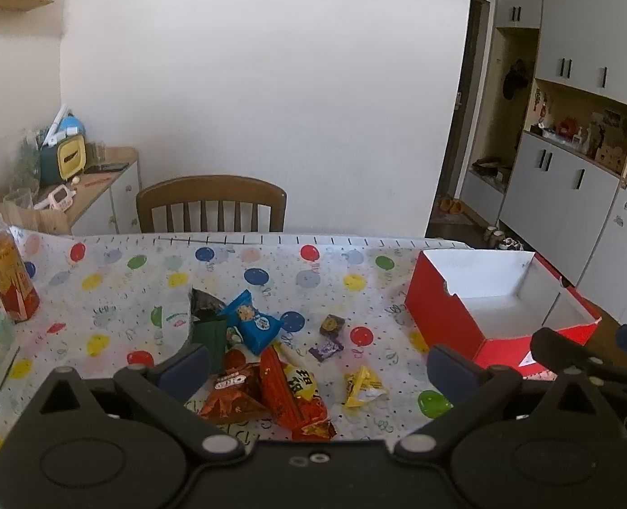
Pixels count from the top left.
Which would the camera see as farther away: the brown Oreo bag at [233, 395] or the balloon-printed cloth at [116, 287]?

the balloon-printed cloth

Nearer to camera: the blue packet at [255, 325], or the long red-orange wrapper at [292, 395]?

the long red-orange wrapper

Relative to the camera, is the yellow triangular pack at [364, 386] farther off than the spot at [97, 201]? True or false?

false

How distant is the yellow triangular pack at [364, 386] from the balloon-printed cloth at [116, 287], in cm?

44.8 cm

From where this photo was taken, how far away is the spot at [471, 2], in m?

2.209 m

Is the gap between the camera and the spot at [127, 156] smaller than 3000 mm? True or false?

true

